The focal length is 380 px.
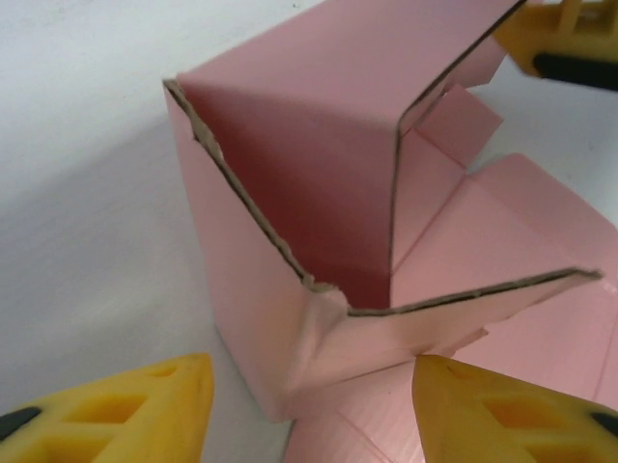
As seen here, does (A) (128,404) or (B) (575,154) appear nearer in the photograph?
(A) (128,404)

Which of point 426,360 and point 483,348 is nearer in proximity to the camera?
point 426,360

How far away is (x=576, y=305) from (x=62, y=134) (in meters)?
0.25

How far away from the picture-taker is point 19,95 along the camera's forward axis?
160mm

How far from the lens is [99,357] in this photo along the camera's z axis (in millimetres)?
123

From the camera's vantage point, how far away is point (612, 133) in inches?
10.24

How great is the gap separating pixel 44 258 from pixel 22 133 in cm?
5.8

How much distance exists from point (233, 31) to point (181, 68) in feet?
0.14

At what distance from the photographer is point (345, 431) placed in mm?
131

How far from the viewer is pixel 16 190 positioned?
0.462 ft

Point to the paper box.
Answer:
(309,174)

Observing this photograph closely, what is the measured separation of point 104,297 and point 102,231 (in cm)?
2.6

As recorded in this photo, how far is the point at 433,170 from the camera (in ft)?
0.65

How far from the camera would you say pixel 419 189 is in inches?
7.51

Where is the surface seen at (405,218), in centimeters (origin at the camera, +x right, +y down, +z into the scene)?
(4.7, -0.6, 18.0)

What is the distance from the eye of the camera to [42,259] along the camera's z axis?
132 mm

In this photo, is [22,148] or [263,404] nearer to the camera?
[263,404]

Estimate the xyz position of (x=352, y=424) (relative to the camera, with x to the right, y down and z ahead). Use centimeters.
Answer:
(1.7, 6.8, 13.2)
